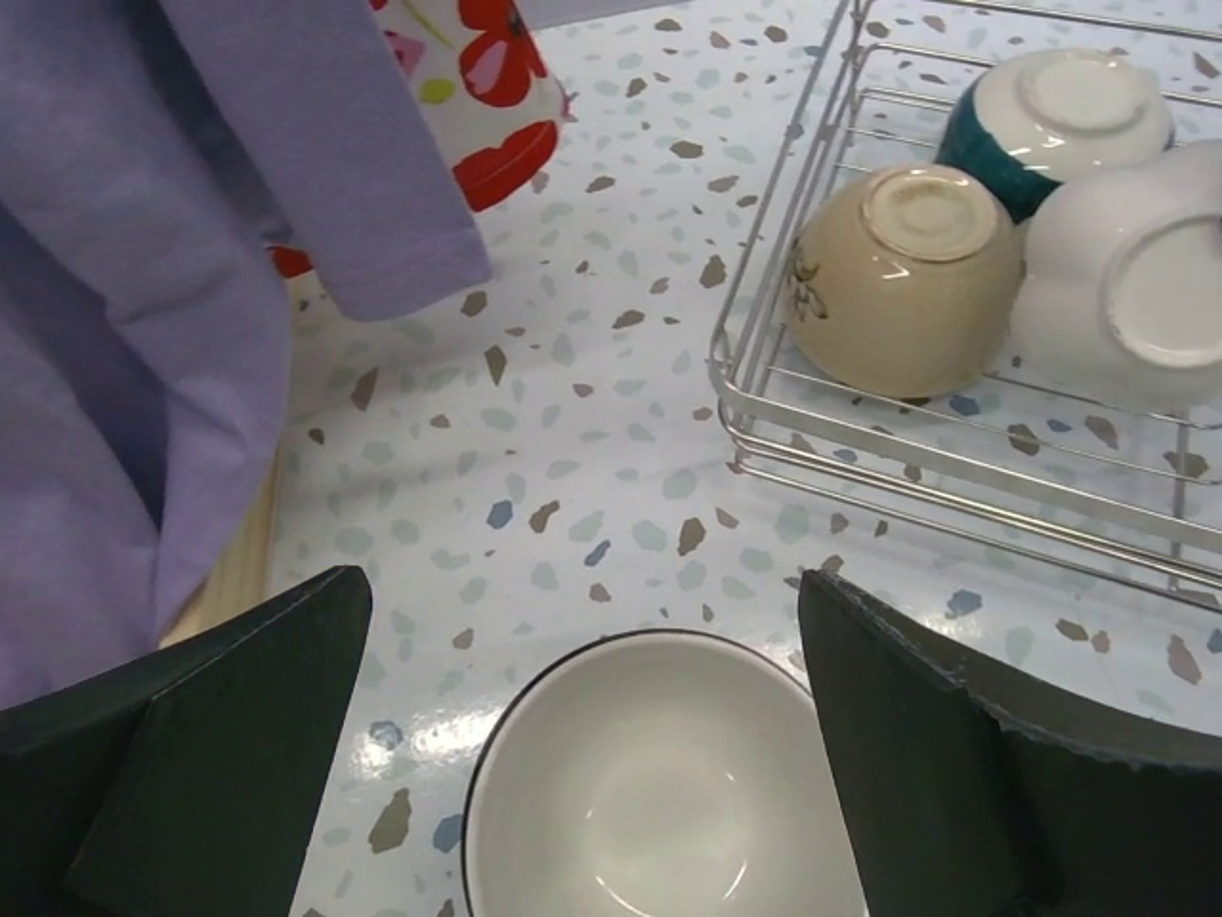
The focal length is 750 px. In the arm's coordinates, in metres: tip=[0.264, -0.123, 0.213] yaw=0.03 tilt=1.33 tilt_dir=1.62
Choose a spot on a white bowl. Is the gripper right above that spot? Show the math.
White bowl: pixel (1117, 310)
Spot straight below the gripper: (620, 694)
Error right in the image ≈ 0.175 m
Error up in the image ≈ 0.115 m
Image right, in the arm's axes = (cos(yaw), sin(yaw)) = (cos(0.03), sin(0.03)) = (1.000, 0.030)
Image up, in the arm's axes = (-sin(yaw), cos(yaw)) = (-0.030, 1.000)
Move = error right × image right + error up × image up = 0.175 × (1.000, 0.030) + 0.115 × (-0.030, 1.000) = (0.172, 0.120) m
Target = tip + move = (0.264, -0.123) + (0.172, 0.120) = (0.436, -0.003) m
Distance to move = √(0.172² + 0.120²) = 0.210 m
Lined up (within 0.02 m)? 0.210 ≥ 0.02, so no
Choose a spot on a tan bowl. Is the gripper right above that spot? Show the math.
Tan bowl: pixel (905, 268)
Spot straight below the gripper: (620, 694)
Error right in the image ≈ 0.124 m
Error up in the image ≈ 0.175 m
Image right, in the arm's axes = (cos(yaw), sin(yaw)) = (cos(0.03), sin(0.03)) = (1.000, 0.030)
Image up, in the arm's axes = (-sin(yaw), cos(yaw)) = (-0.030, 1.000)
Move = error right × image right + error up × image up = 0.124 × (1.000, 0.030) + 0.175 × (-0.030, 1.000) = (0.119, 0.179) m
Target = tip + move = (0.264, -0.123) + (0.119, 0.179) = (0.383, 0.056) m
Distance to move = √(0.119² + 0.179²) = 0.215 m
Lined up (within 0.02 m)? 0.215 ≥ 0.02, so no
